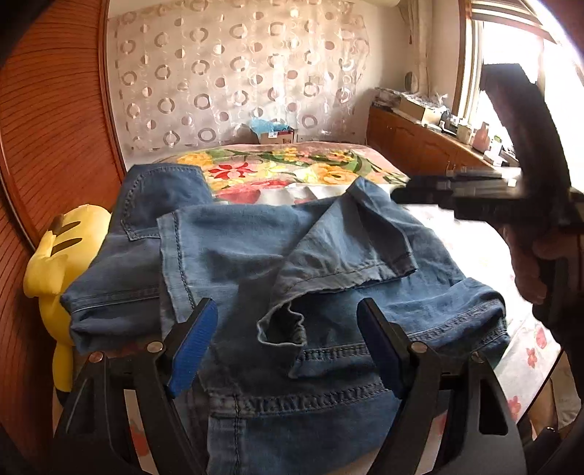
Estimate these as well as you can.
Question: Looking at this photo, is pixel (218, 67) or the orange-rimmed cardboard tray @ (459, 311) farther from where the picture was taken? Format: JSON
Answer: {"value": null}

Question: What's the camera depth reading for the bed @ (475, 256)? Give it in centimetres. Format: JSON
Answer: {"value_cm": 24.2}

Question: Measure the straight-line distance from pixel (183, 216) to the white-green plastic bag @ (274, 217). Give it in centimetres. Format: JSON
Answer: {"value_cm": null}

